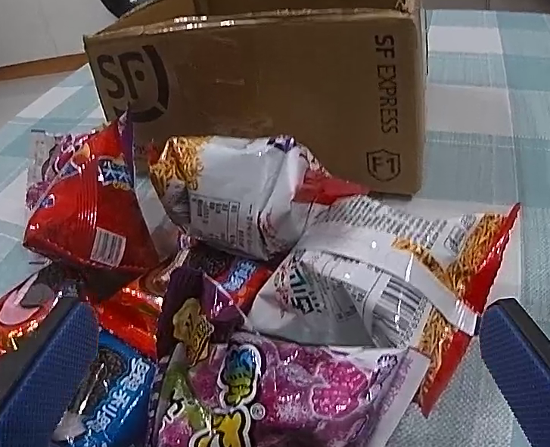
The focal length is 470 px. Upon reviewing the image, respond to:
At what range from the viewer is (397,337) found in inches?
5.51

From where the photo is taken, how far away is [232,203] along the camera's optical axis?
0.603 ft

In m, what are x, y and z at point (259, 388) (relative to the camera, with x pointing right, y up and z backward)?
(-0.004, -0.047, -0.126)

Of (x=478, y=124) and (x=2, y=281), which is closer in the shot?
(x=2, y=281)

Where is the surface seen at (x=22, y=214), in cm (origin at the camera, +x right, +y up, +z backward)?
(-19.2, 0.3, -31.6)

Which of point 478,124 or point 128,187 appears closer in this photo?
point 128,187

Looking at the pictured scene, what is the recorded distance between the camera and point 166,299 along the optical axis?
0.445ft

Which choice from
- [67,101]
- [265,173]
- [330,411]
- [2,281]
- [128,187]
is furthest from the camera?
[67,101]

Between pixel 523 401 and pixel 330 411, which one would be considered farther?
pixel 330 411

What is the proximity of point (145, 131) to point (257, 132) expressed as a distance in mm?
80

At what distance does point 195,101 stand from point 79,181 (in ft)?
0.276

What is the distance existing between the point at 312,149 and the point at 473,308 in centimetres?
12.6

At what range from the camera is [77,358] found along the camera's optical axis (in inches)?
3.84

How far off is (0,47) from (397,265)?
2633 millimetres

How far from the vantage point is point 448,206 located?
0.241m

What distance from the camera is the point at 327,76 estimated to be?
21.1 cm

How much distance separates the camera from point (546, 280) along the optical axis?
189mm

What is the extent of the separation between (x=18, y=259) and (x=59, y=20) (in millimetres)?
2009

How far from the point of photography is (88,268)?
197mm

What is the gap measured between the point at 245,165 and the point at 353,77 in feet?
0.230

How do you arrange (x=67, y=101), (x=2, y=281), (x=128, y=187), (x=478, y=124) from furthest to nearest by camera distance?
(x=67, y=101) → (x=478, y=124) → (x=2, y=281) → (x=128, y=187)

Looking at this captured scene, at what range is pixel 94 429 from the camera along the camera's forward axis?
0.488 ft

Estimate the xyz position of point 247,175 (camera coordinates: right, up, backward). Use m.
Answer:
(-0.011, 0.019, -0.182)
